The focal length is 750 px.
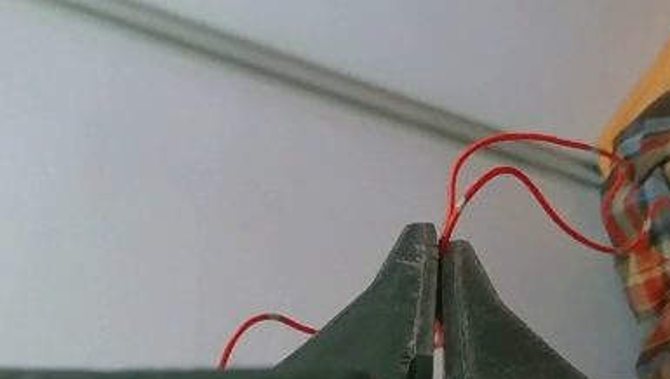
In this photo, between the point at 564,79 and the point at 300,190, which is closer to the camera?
the point at 300,190

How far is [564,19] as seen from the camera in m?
0.757

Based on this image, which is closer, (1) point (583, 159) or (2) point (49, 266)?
(2) point (49, 266)

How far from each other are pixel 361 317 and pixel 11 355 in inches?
17.47

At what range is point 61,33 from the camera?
0.726 meters

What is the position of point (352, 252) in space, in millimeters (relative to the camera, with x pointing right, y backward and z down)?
(17, -644, 53)

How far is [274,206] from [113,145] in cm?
13.8

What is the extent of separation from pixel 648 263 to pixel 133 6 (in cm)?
53.2

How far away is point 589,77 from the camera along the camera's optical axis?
0.806 meters

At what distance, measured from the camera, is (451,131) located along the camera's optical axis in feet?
2.696

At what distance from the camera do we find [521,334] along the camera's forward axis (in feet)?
0.292

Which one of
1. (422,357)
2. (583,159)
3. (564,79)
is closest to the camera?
(422,357)

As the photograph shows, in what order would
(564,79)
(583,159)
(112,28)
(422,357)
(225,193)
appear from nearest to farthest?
(422,357) → (225,193) → (112,28) → (564,79) → (583,159)

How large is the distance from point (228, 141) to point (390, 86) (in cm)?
20.6

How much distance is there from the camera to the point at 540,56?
788mm

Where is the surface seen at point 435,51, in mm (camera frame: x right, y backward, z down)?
(108, -784, -147)

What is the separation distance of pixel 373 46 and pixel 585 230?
0.993ft

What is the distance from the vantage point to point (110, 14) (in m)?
0.743

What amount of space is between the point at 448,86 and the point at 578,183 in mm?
200

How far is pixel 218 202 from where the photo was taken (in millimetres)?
634

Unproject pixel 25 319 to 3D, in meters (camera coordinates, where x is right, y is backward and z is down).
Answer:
(-0.190, -0.505, 0.080)

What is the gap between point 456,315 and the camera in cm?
9.6

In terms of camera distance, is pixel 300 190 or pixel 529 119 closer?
pixel 300 190
